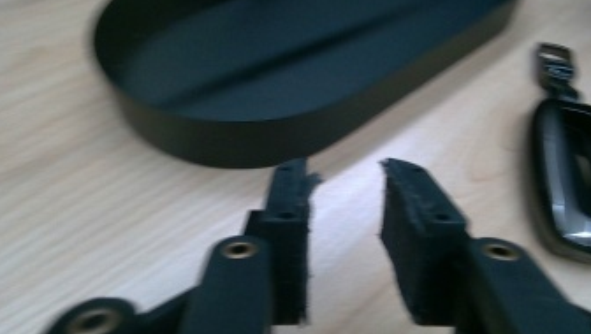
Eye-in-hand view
The picture puts the surface at (208, 287) at a depth of 6.2 centimetres.
Between the surface at (160, 116) and the surface at (148, 327), the one closer to the camera is the surface at (148, 327).
The range from the camera to the surface at (2, 104) is 20.2 centimetres.
The picture puts the surface at (449, 304) at a depth of 7.8 centimetres.
